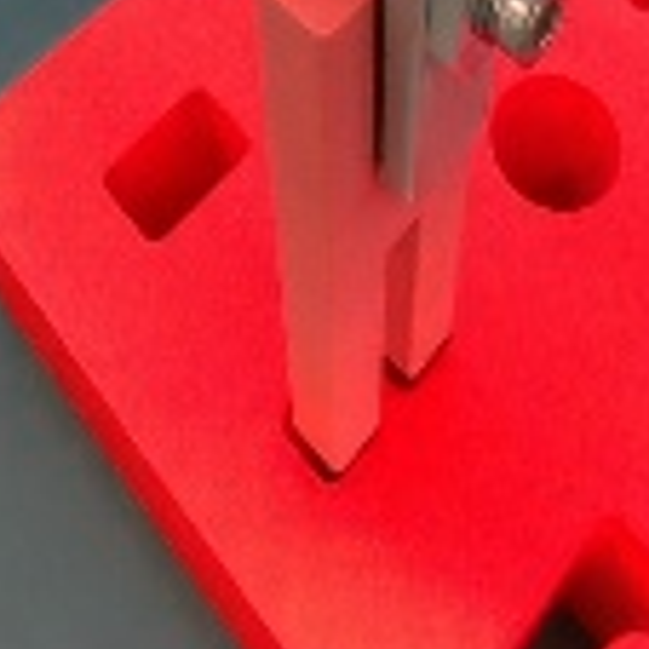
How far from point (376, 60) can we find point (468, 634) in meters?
0.100

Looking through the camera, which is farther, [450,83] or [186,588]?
[186,588]

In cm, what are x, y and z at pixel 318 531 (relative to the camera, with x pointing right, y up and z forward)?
(-0.1, -3.4, 19.7)

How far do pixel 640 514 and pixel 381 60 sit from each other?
0.362 ft

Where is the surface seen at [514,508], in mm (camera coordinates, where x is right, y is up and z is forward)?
(42, -30, 199)

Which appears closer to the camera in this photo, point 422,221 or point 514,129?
point 422,221

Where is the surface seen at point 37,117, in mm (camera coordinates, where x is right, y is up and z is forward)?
(-78, 42, 242)

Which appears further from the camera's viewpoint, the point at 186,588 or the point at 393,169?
the point at 186,588

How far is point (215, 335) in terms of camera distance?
21.6cm

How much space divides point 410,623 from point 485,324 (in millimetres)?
58

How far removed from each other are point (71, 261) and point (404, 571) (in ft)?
0.329

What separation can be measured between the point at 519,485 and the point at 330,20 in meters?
0.110

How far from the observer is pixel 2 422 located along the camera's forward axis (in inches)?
10.33

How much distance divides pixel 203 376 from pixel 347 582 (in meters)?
0.050

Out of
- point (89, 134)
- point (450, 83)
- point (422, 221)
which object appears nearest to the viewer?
point (450, 83)

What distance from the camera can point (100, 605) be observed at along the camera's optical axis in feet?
0.793

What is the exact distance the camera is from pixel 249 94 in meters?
0.244

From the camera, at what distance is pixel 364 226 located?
0.152 m

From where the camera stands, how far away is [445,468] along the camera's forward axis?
0.203 meters

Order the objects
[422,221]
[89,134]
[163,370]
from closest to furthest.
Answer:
1. [422,221]
2. [163,370]
3. [89,134]

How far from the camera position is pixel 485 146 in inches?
9.34

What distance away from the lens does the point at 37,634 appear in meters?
0.239

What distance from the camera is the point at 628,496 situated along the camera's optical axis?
200mm
